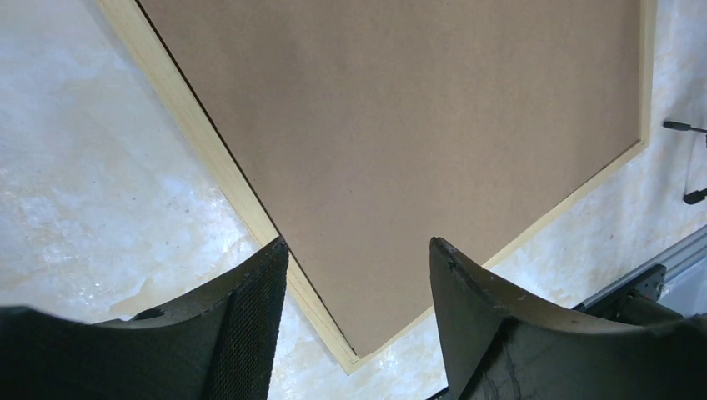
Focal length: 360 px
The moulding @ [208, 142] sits 0.21 m from the camera.
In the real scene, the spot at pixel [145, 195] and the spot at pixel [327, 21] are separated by 0.15 m, point to point.
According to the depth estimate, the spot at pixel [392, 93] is 0.26 m from the camera.
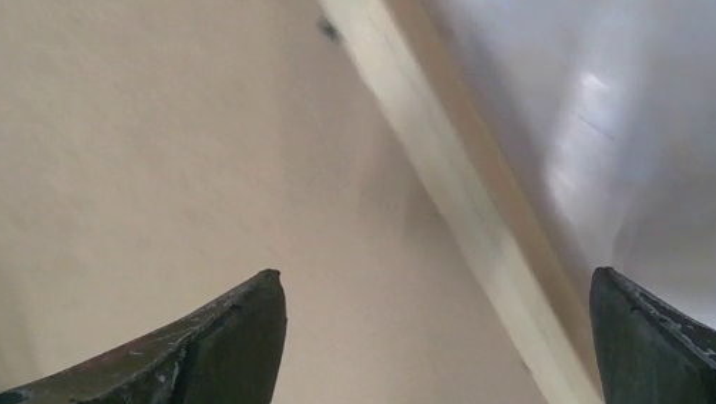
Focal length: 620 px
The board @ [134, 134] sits 0.22 m from the camera.
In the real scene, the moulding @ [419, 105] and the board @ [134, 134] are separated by 0.11 m, point to point.
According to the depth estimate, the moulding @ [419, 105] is 0.15 m from the camera.
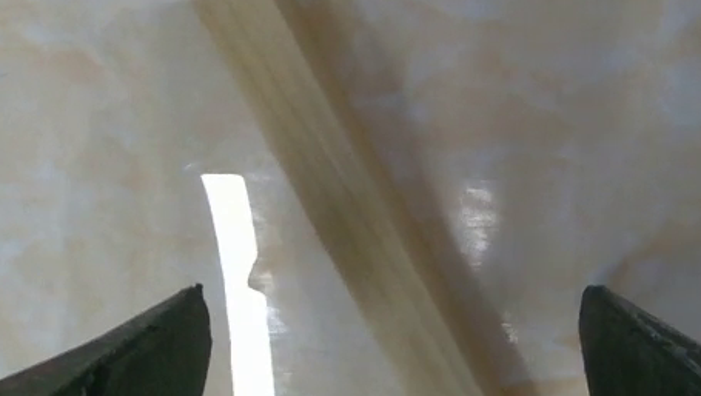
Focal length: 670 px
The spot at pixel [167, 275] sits 0.19 m from the camera.
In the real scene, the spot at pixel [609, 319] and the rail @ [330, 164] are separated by 0.07 m, point to point.
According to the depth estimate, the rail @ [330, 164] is 0.16 m from the camera.
